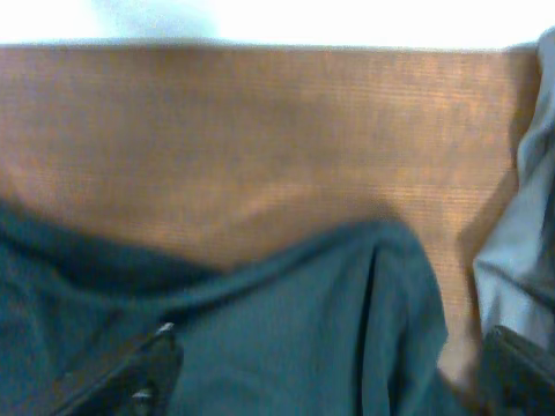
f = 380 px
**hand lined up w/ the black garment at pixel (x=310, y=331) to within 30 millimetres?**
no

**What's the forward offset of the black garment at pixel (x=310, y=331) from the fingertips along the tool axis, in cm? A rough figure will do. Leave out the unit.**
7

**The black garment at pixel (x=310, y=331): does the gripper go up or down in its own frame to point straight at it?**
down

